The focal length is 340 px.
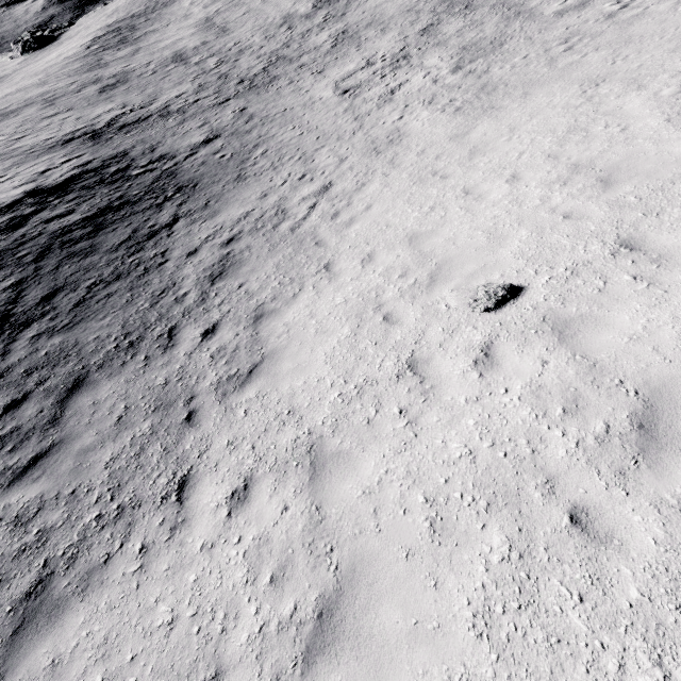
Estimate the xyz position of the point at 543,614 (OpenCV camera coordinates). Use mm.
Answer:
(1858, 2512, 3121)

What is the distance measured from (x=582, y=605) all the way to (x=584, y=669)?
45 cm

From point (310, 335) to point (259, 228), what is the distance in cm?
580

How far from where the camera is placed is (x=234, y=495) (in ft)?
16.3

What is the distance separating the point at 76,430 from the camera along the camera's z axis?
6.45 metres

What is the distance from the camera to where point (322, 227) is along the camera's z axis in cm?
1032

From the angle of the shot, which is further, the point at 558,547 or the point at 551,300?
the point at 551,300

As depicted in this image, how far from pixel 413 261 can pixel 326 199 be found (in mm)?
5270

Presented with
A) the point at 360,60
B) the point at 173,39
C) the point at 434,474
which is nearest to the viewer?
the point at 434,474

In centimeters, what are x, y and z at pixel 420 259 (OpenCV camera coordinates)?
(180, -182, 762)

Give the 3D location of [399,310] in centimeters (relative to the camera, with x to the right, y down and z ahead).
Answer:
(117, -60, 672)

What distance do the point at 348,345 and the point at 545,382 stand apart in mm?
3241

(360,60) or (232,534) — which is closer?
(232,534)

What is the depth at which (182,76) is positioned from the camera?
28.9 metres

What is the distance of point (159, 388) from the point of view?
6.90 meters

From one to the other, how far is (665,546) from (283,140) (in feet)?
60.2

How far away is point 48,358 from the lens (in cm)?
800

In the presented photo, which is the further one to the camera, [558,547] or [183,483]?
[183,483]

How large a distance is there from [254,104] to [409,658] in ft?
83.3

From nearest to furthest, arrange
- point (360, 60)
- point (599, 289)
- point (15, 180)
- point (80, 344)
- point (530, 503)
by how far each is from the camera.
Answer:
point (530, 503) → point (599, 289) → point (80, 344) → point (15, 180) → point (360, 60)

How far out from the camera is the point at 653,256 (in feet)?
17.7

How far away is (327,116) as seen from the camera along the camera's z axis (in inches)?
677

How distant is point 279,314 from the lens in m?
7.86
